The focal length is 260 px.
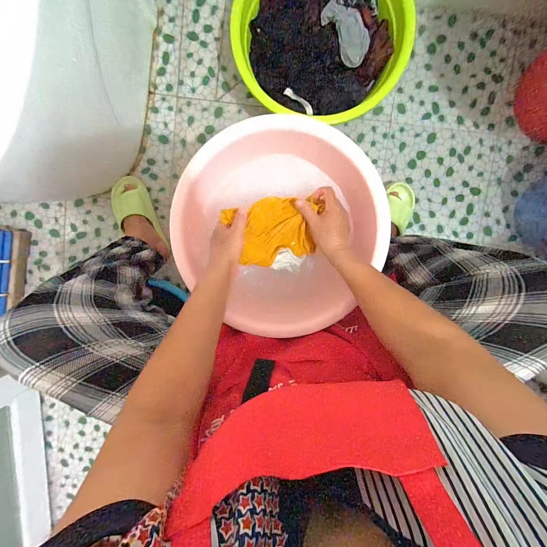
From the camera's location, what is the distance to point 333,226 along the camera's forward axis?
468 mm

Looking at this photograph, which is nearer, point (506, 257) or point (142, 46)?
point (506, 257)

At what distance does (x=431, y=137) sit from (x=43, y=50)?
86.0 centimetres

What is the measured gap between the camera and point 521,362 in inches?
12.86

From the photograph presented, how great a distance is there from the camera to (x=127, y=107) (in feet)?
2.138

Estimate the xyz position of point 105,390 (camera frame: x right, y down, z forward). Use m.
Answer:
(-0.232, 0.161, 0.365)

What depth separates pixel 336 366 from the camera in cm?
38.7

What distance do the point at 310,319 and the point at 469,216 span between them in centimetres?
59.3

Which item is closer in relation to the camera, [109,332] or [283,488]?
[283,488]

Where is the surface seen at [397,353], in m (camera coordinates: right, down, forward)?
(0.166, 0.108, 0.355)

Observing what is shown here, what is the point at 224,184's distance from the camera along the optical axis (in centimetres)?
55.2

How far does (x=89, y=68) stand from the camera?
494mm

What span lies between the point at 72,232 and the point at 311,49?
83.0 cm

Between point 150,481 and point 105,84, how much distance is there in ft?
2.281

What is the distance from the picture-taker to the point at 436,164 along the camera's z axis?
2.462ft

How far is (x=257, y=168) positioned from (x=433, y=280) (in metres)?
0.395

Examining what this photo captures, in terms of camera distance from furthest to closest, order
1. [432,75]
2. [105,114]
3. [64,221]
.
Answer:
[64,221], [432,75], [105,114]

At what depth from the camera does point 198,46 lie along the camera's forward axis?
72.5 centimetres

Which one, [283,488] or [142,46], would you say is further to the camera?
[142,46]

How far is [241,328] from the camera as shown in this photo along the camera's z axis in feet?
1.867

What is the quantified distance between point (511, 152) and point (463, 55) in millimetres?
293

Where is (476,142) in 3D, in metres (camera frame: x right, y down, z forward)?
(0.570, -0.367, 0.744)

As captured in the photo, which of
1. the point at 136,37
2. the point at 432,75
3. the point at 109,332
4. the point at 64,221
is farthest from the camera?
the point at 64,221
